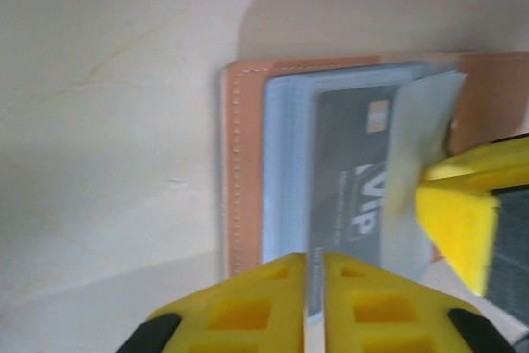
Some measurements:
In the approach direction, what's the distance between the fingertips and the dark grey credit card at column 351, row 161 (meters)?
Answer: 0.043 m.
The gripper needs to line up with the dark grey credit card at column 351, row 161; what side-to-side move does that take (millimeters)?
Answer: Right by 13 mm.
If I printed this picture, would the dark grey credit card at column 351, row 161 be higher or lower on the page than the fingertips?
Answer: Higher.
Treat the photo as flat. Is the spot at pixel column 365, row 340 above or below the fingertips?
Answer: Below.
